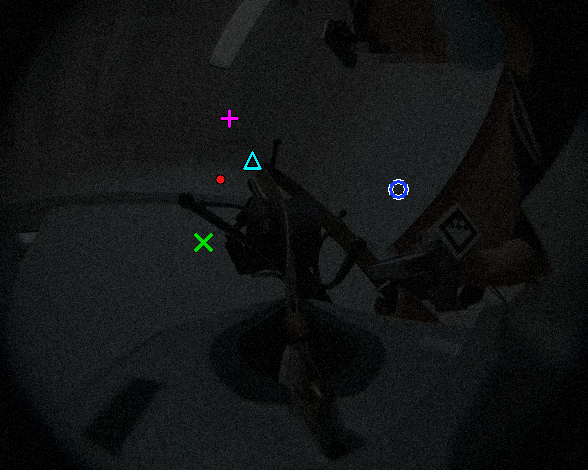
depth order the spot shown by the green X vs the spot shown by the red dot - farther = spot shown by the red dot
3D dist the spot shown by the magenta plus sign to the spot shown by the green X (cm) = 157.0
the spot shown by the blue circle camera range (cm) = 111.0
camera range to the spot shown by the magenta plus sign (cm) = 125.6
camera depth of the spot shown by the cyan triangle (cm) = 154.5
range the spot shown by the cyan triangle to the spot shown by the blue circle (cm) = 164.1
